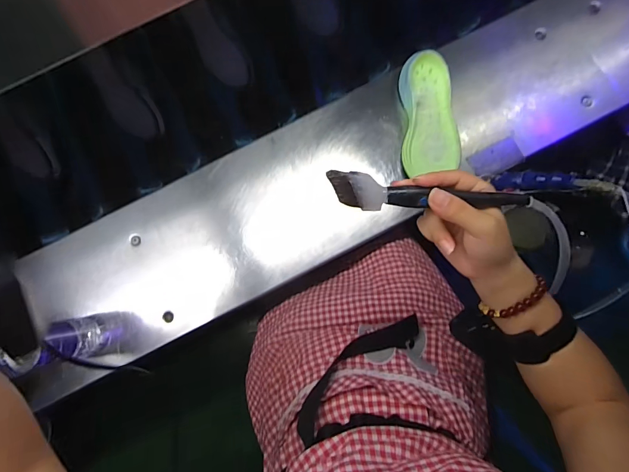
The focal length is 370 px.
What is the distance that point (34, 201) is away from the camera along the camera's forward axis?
686 millimetres

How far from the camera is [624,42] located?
65.1 cm

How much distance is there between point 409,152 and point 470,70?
0.696ft

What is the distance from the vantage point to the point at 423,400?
43.2cm

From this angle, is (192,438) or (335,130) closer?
(335,130)

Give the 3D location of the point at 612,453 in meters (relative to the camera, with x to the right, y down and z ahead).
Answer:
(0.222, 0.161, 0.275)

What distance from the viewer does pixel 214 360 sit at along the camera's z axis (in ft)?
3.993

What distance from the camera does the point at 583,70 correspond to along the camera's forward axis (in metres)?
0.649

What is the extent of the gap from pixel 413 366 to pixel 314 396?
0.458 ft

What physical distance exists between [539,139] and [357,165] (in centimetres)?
30.8

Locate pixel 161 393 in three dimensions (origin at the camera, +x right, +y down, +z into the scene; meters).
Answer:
(-0.455, 0.468, 1.097)

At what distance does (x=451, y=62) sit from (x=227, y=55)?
1.340 ft

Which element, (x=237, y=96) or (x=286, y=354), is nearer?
(x=286, y=354)

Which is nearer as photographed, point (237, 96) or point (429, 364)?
point (429, 364)

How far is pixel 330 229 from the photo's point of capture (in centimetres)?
148.3

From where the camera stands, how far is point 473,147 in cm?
62.2

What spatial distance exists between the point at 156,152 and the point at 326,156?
1.071 ft

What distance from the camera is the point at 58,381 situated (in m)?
0.572

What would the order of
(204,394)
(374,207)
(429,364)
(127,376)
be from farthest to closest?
1. (204,394)
2. (127,376)
3. (429,364)
4. (374,207)

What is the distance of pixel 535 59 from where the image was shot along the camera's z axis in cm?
65.4

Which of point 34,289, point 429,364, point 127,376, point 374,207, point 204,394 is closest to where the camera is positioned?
point 374,207

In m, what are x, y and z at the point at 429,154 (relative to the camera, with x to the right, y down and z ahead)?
(0.187, -0.134, 0.603)

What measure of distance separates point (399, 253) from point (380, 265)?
4.1cm
